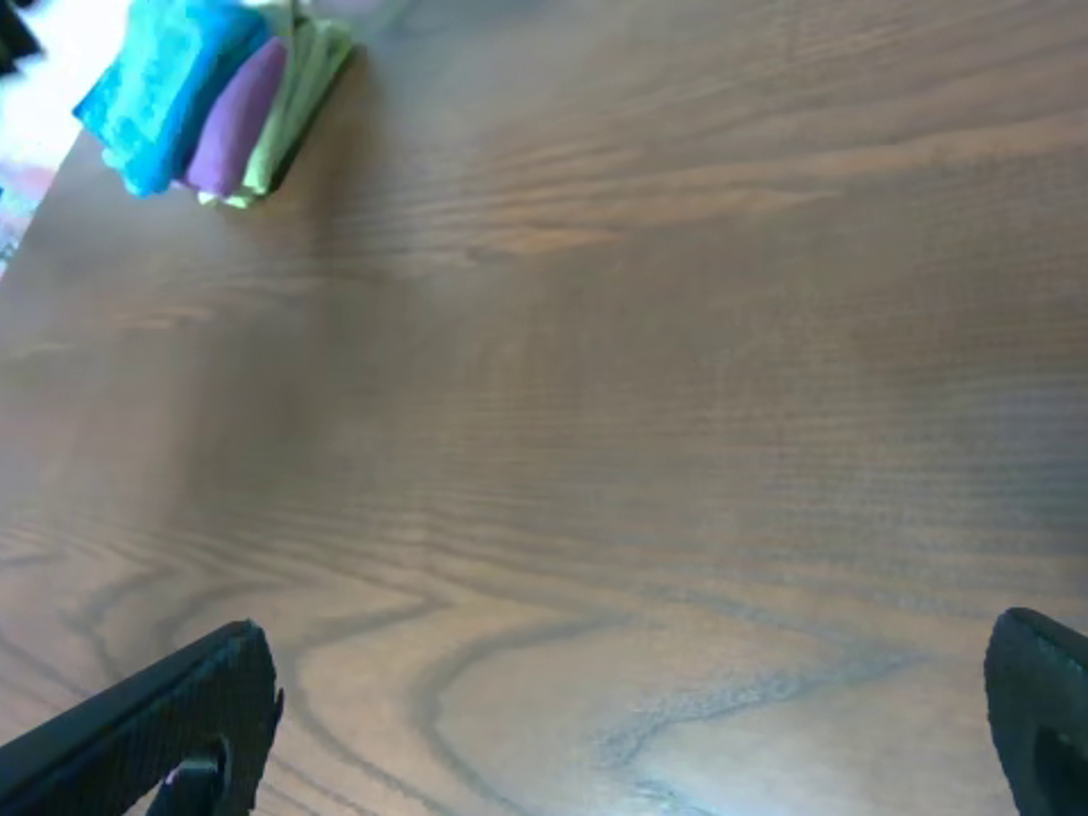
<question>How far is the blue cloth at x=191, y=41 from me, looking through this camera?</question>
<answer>The depth is 53cm.</answer>
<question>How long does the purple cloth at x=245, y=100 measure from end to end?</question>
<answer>I'd put the purple cloth at x=245, y=100 at 12cm.</answer>
